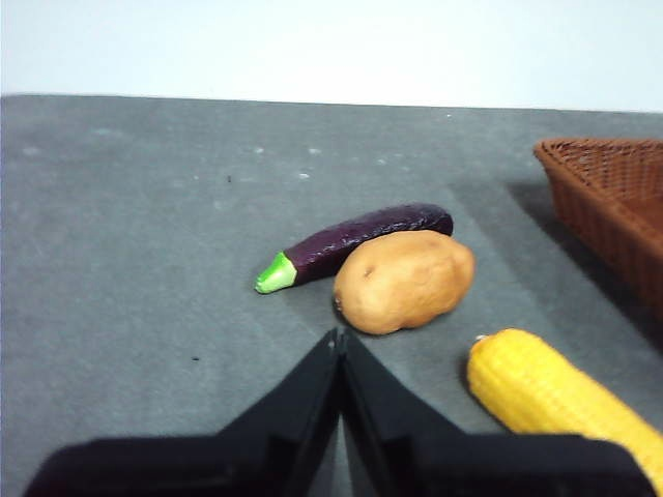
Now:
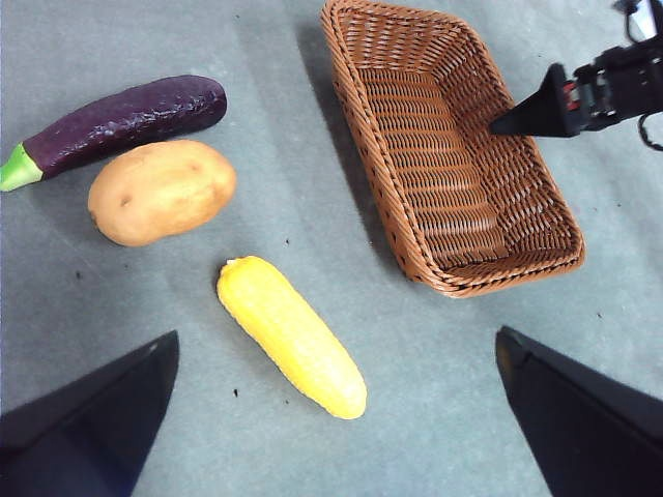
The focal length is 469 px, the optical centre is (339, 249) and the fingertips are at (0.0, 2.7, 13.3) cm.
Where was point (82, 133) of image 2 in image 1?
[331, 240]
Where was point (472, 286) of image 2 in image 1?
out of view
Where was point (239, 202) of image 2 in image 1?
[477, 306]
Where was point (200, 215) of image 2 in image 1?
[440, 293]
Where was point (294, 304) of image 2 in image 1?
[575, 377]
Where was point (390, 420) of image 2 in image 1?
out of view
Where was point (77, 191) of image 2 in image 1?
[322, 295]
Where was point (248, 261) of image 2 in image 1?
[504, 332]
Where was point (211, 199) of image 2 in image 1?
[451, 274]
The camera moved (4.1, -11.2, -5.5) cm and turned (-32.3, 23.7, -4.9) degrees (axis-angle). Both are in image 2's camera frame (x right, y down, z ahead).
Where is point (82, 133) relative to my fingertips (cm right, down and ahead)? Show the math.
Match in image 1: (331, 240)
Lens distortion: small
Corrected for the turn = (331, 240) rotated by (32.3, -23.7, 4.9) degrees = (108, -96)
Disparity in y = -96 − 133 = -229 px
Pixels from centre = -96 − 249 = -345 px
Depth = (focal length × move down − pixels from centre × move ahead) ÷ disparity = (469 × (-11.2) − (-345) × (-5.5)) ÷ (-229) = (-5252.8 − 1897.5) ÷ (-229) = -7150.3 ÷ (-229) = 31.2 cm
Right of the camera ≈ -16.9 cm
Down from the camera ≈ -7.7 cm
From the fingertips = (right, down, depth) − fingertips = (-16.9, -7.7, 31.2) − (0.0, 2.7, 13.3) = (-16.9, -10.4, 17.9) cm
If I closed now, would that point be between the fingertips? no
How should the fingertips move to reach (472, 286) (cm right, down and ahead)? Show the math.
Match in image 1: out of view, so can't triangulate
Depth ≈ 35.6 cm
Right of the camera = (x − centre x) × depth ÷ focal length = (472 − 339) × 35.6 ÷ 469 = 10.1 cm
Down from the camera = (y − centre y) × depth ÷ focal length = (286 − 249) × 35.6 ÷ 469 = 2.8 cm
From the fingertips = (right, down, depth) − fingertips = (10.1, 2.8, 35.6) − (0.0, 2.7, 13.3) = (10.1, 0.1, 22.3) cm
If I closed now, would that point be between the fingertips? no
